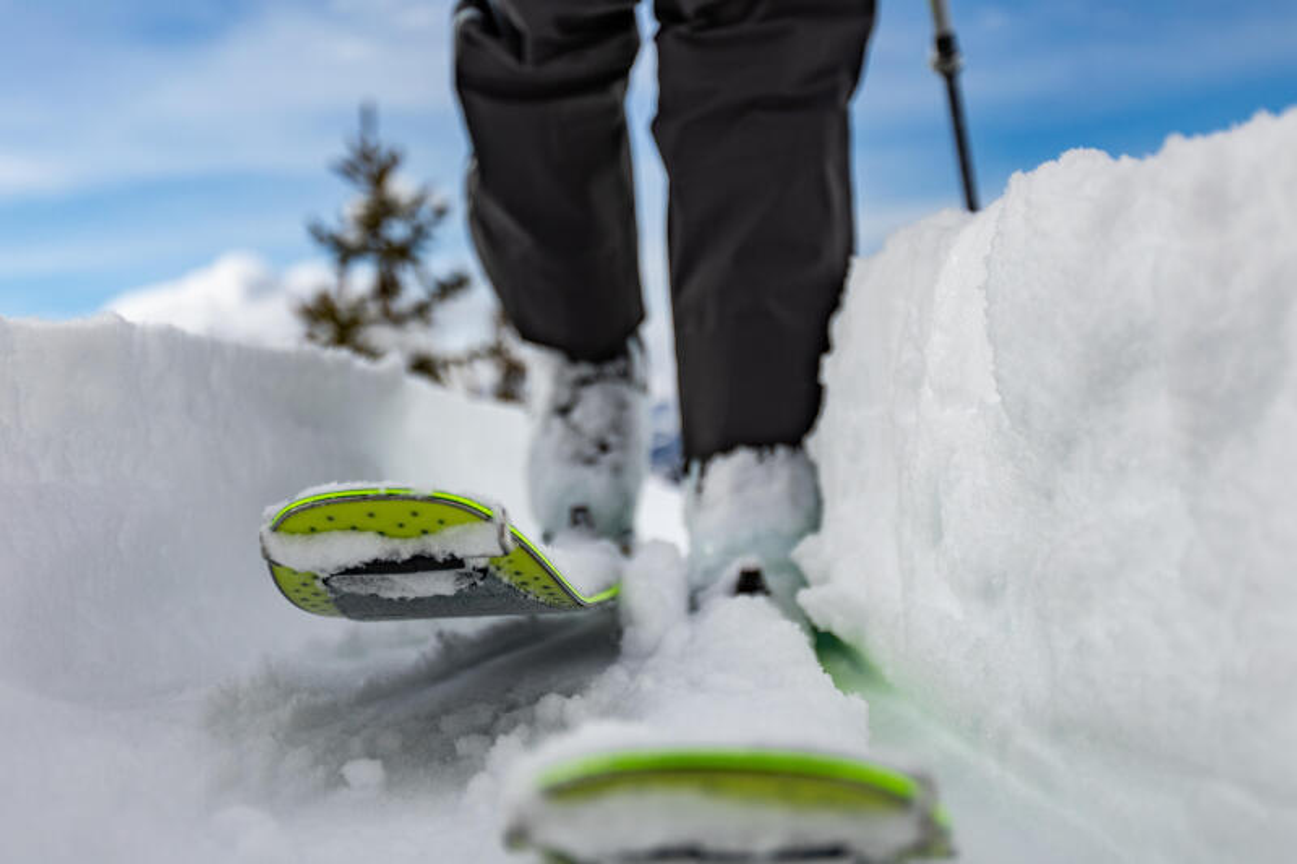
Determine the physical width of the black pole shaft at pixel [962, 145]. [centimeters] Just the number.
1.4
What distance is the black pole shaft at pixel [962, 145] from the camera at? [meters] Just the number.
1.330
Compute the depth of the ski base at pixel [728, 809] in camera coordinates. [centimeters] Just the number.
31.9
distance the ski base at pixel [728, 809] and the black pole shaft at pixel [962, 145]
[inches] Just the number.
45.4
